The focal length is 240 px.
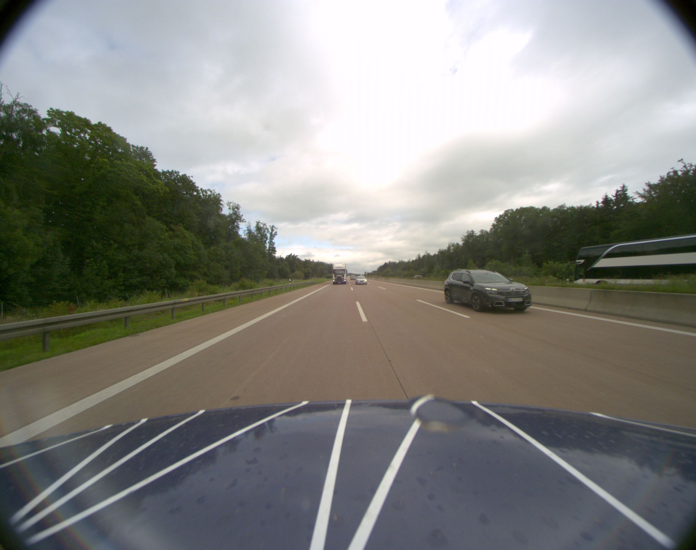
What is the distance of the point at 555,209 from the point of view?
257 ft

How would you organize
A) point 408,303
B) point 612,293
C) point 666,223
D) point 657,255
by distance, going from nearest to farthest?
point 612,293
point 408,303
point 657,255
point 666,223

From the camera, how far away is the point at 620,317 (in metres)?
7.78

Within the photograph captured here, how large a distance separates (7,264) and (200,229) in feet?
173

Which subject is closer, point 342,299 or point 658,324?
point 658,324

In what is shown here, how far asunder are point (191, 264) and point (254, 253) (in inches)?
903

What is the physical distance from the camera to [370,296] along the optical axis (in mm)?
18789

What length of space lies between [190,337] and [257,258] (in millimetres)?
62997

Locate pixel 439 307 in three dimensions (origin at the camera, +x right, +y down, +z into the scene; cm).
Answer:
(426, 142, 1160)

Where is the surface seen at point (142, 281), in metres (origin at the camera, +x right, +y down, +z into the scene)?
(-28.45, 0.49, 33.66)

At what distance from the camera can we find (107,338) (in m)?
7.45

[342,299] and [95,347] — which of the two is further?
[342,299]

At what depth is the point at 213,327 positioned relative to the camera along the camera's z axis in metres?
8.54

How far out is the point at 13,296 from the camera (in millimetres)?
19943

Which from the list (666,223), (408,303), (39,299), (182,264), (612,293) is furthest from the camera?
(666,223)

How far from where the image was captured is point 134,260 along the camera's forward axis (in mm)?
32826

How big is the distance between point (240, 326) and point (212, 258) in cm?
4622

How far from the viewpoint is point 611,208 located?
6660 centimetres

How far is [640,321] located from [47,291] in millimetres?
44019

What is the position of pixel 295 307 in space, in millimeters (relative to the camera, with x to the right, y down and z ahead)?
(-2880, 1606, 12985)

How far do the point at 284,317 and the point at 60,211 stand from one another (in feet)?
150

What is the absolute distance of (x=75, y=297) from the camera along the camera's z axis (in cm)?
2715

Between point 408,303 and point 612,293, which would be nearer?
point 612,293
